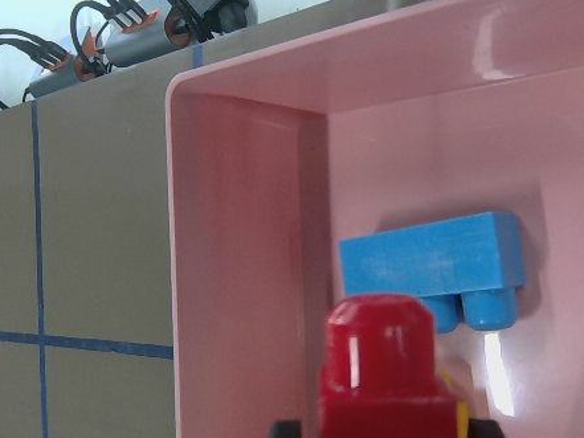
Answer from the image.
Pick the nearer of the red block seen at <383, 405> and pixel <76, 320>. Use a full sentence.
Of the two, the red block seen at <383, 405> and pixel <76, 320>, the one nearest the camera is the red block seen at <383, 405>.
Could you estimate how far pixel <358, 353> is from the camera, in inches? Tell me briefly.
The picture puts pixel <358, 353> at a depth of 5.5 inches.
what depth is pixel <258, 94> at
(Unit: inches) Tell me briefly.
Pixel <258, 94> has a depth from the camera of 14.0 inches.
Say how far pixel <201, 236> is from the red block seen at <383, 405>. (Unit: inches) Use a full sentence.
A string stretched from pixel <201, 236> to the red block seen at <383, 405> would measure 9.0 inches.
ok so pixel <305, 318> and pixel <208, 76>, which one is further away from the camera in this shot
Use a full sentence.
Looking at pixel <305, 318> and pixel <208, 76>, the one further back is pixel <305, 318>.
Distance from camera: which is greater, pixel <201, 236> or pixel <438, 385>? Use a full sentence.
As for pixel <201, 236> and pixel <438, 385>, the farther away is pixel <201, 236>.
